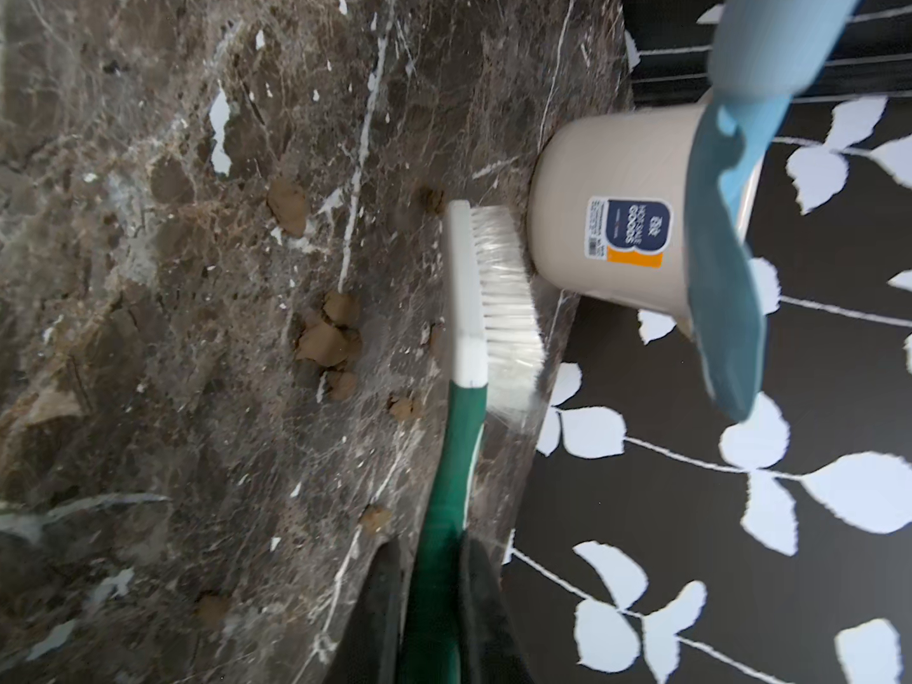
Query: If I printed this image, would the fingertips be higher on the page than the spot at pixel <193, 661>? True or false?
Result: true
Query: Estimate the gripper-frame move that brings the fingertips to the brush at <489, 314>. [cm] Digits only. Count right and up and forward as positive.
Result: +2.0, +2.8, +5.7
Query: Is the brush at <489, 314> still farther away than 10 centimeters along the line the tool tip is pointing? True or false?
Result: false
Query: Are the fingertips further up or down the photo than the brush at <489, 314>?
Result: down
